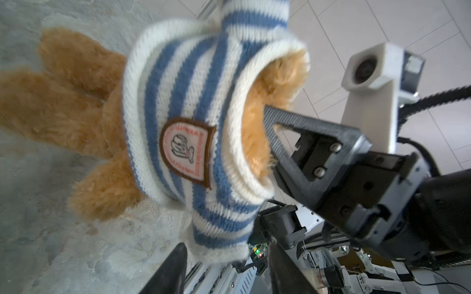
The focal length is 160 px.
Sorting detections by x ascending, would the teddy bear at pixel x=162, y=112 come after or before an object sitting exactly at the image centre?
Before

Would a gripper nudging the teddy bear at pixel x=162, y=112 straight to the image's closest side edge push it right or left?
Left

